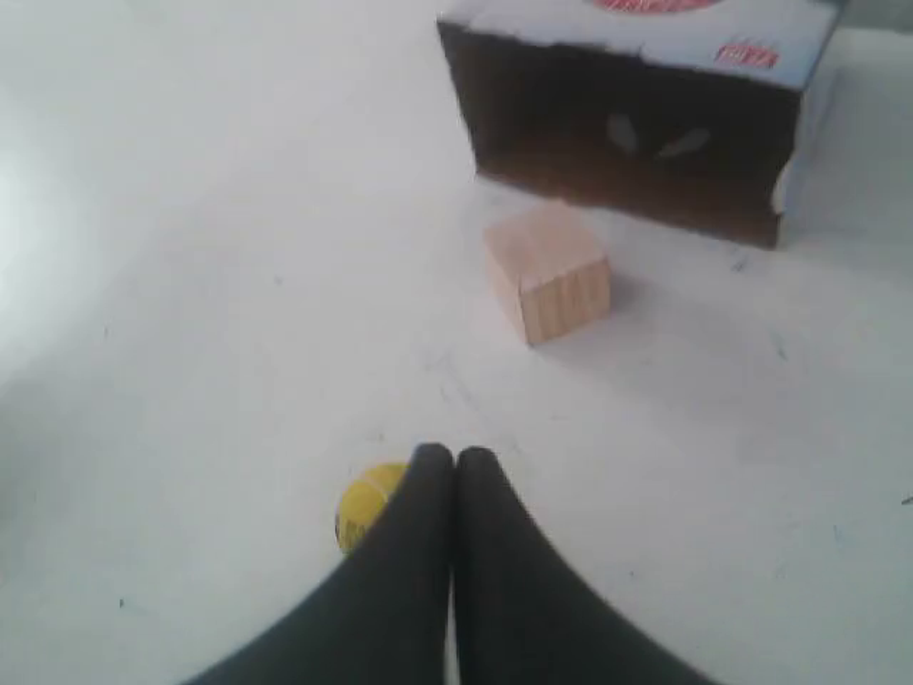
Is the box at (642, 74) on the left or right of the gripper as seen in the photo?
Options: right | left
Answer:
right
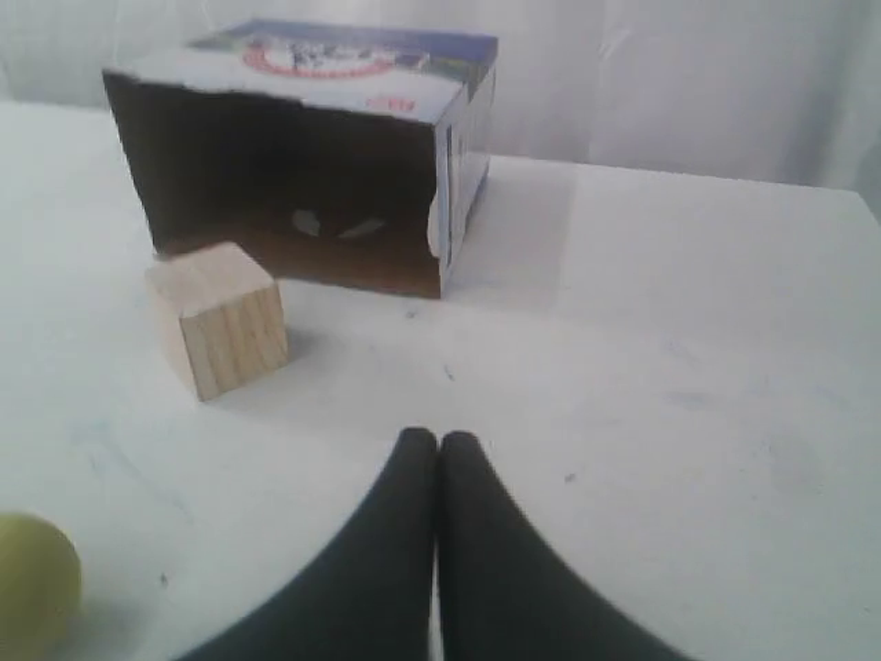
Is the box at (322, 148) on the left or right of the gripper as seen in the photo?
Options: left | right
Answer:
left
